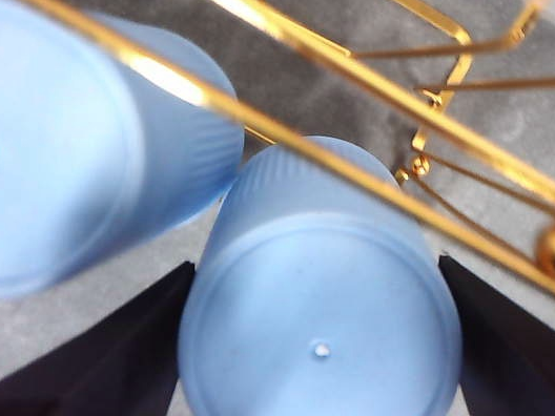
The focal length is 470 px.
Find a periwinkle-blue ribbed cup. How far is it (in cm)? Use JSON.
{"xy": [320, 311], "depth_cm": 9.2}
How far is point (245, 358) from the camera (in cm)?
9.2
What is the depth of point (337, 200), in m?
0.10
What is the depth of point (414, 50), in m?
0.23
